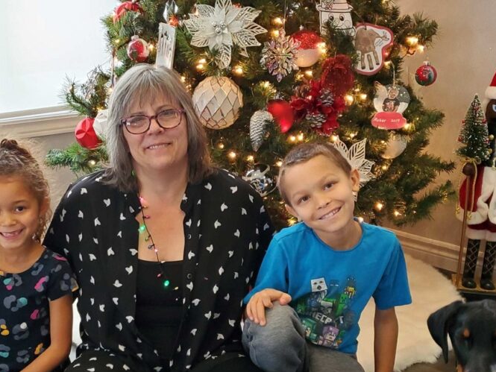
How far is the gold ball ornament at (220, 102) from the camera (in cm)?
193.2
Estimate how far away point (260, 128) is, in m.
1.994
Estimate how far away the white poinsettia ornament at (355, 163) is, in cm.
208.8
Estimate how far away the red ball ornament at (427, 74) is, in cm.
219.9
